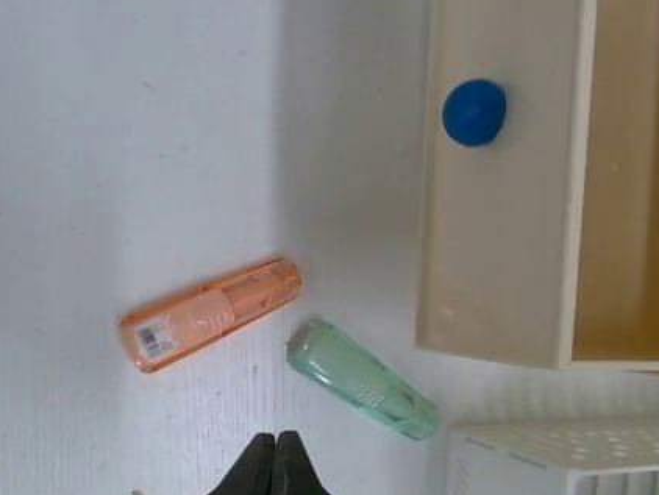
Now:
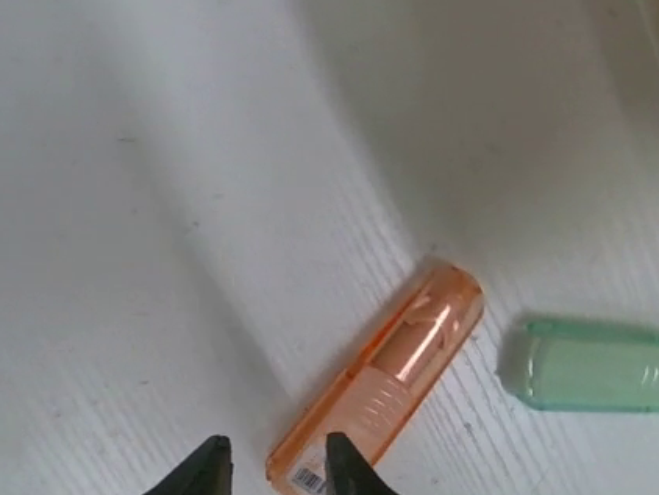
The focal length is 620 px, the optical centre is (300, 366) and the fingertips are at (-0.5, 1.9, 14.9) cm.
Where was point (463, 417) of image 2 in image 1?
[254, 360]
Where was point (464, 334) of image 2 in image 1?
[279, 304]
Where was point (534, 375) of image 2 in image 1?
[306, 351]
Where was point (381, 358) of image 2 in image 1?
[229, 289]
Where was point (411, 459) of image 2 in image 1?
[211, 369]
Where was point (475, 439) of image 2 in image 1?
[255, 379]
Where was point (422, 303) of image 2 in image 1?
[265, 272]
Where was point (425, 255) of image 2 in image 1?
[279, 250]
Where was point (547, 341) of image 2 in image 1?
[321, 334]
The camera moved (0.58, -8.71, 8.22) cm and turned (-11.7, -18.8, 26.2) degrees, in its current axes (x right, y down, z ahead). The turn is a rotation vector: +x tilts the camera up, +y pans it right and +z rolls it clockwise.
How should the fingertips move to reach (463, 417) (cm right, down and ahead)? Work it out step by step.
Same point in image 1: (254, 360)
Lens distortion: small
With the camera's turn undone = (254, 360) rotated by (11.7, 18.8, -26.2) degrees = (428, 207)
Parallax in y = 207 - 417 = -210 px
Pixels from centre = 207 - 366 = -159 px
Depth = (focal length × move down - pixels from centre × move ahead) / parallax = (620 × (-8.71) - (-159) × 8.22) / (-210) = (-5400.2 - (-1306.98)) / (-210) = -4093.22 / (-210) = 19.5 cm
Right of the camera = (x - centre x) × depth / focal length = (463 - 300) × 19.5 / 620 = 5.1 cm
Down from the camera = (y - centre y) × depth / focal length = (417 - 366) × 19.5 / 620 = 1.6 cm
From the fingertips = (right, down, depth) - fingertips = (5.1, 1.6, 19.5) - (-0.5, 1.9, 14.9) = (5.6, -0.3, 4.6) cm
Would closing now pinch that exact spot? no
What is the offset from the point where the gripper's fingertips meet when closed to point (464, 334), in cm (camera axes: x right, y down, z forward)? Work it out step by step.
Same point in image 1: (279, 304)
Lens distortion: small
With the camera's turn undone = (279, 304) rotated by (11.7, 18.8, -26.2) degrees = (426, 139)
Parallax in y = 139 - 334 = -195 px
Pixels from centre = 139 - 366 = -227 px
Depth = (focal length × move down - pixels from centre × move ahead) / parallax = (620 × (-8.71) - (-227) × 8.22) / (-195) = (-5400.2 - (-1865.94)) / (-195) = -3534.26 / (-195) = 18.1 cm
Right of the camera = (x - centre x) × depth / focal length = (464 - 300) × 18.1 / 620 = 4.8 cm
Down from the camera = (y - centre y) × depth / focal length = (334 - 366) × 18.1 / 620 = -0.9 cm
From the fingertips = (right, down, depth) - fingertips = (4.8, -0.9, 18.1) - (-0.5, 1.9, 14.9) = (5.3, -2.8, 3.2) cm
Would closing now pinch that exact spot? no
